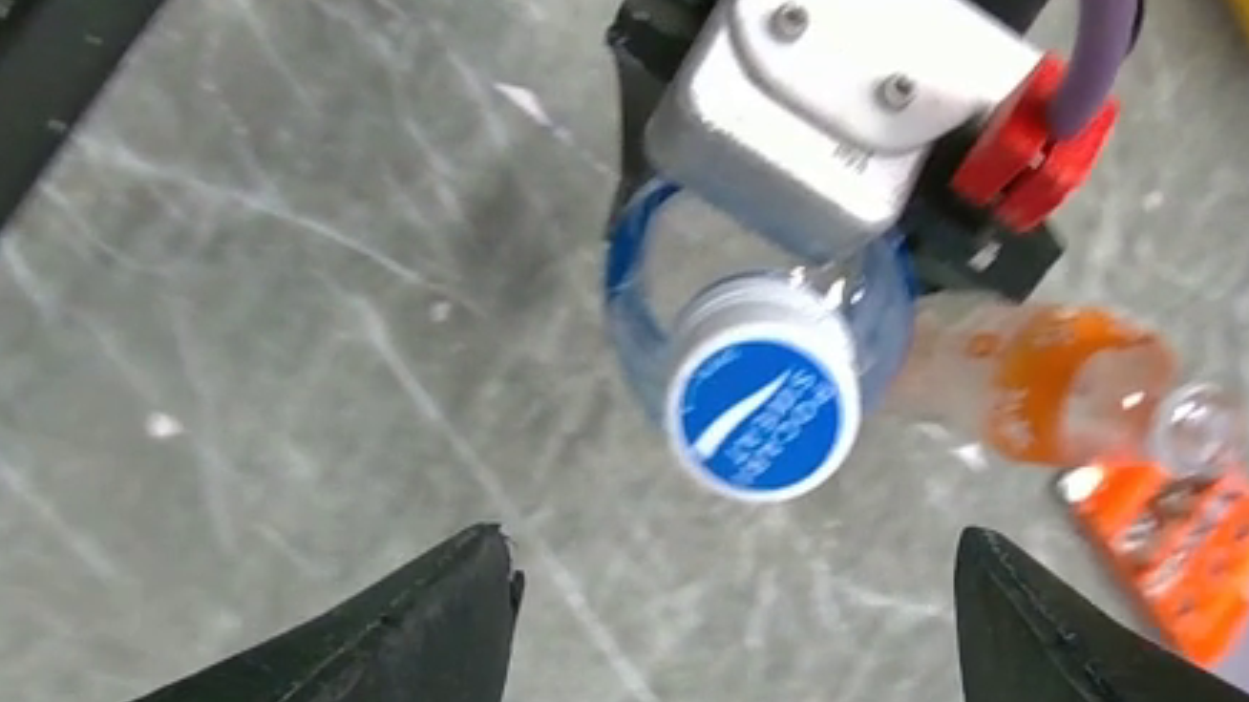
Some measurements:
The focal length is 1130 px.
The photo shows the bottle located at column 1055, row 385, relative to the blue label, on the right.
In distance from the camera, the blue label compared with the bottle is closer.
